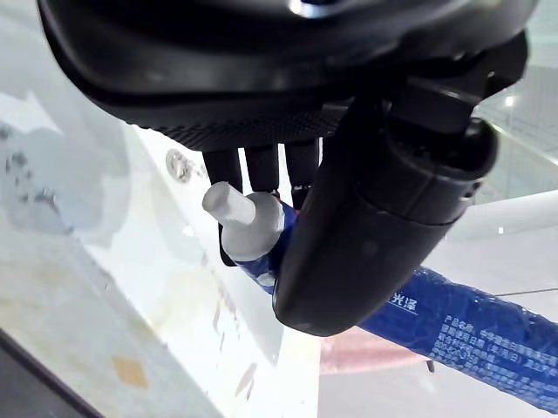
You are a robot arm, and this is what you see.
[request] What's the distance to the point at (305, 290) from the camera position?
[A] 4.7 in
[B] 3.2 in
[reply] B
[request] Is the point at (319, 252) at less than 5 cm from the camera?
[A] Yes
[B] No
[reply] B
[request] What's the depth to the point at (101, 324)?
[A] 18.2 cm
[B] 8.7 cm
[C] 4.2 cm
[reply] A
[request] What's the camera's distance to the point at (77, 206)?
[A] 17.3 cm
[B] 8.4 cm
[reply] A
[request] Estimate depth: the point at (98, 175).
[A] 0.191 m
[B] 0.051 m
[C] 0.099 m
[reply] A
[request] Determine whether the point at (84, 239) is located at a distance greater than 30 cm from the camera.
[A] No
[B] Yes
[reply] A
